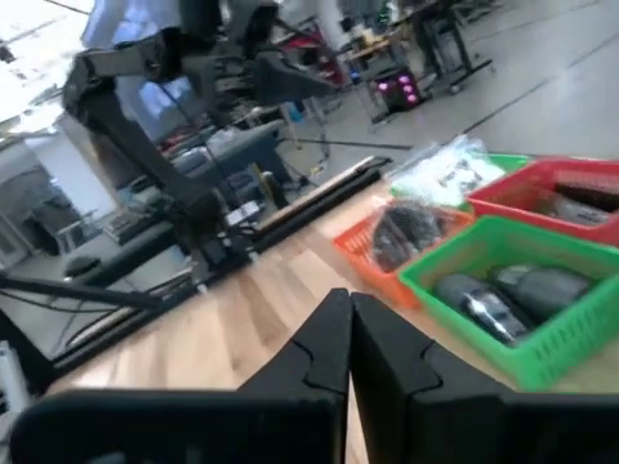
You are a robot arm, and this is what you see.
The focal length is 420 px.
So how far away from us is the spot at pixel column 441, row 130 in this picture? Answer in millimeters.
About 3660 mm.
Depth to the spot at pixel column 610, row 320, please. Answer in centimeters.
28 cm from the camera.
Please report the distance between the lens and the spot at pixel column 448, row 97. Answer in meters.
4.51 m or so.
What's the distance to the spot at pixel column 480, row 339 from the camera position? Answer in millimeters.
It's roughly 284 mm from the lens.
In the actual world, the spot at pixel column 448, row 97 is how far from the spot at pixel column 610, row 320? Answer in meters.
Best guess: 4.68 m.
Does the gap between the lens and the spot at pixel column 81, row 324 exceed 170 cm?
no
